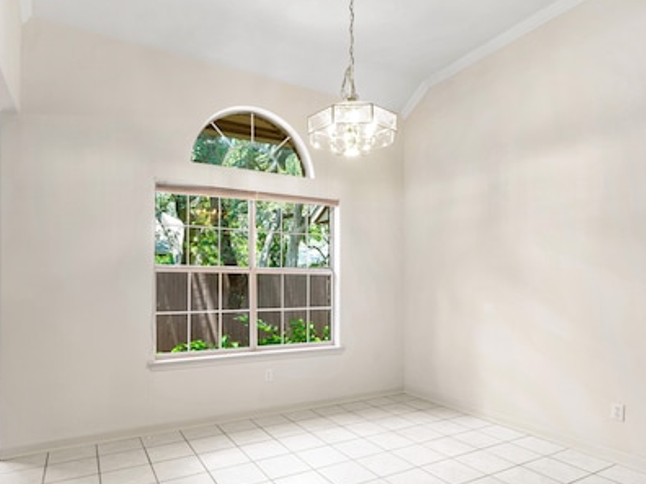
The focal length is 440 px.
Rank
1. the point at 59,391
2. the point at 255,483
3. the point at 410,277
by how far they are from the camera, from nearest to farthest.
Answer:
the point at 255,483 → the point at 59,391 → the point at 410,277

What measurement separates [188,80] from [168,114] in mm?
366

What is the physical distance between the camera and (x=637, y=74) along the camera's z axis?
10.1 feet

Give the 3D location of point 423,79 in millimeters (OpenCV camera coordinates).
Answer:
(1024, -1651, 4727)

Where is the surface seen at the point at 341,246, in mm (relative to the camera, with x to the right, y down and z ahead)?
(189, 66, 4576)

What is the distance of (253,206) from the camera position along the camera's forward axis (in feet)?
13.9

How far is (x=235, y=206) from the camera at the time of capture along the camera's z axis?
420 centimetres

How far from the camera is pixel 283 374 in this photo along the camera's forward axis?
414cm

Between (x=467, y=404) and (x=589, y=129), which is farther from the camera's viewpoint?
(x=467, y=404)

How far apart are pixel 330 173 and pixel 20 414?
10.8 ft

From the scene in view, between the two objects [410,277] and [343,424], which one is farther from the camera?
[410,277]

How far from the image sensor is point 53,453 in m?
3.08

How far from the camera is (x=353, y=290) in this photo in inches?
181

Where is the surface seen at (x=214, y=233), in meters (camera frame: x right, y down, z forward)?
(-1.00, -0.06, 4.09)

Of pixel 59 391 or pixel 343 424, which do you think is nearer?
pixel 59 391

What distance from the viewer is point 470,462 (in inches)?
118

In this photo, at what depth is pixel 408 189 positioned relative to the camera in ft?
16.2

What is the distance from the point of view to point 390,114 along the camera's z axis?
272 cm

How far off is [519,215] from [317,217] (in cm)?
193

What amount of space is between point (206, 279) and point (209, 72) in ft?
6.01

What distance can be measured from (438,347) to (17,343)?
362cm

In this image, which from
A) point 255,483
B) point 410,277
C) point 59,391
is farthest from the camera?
point 410,277

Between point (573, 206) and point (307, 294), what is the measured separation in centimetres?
249
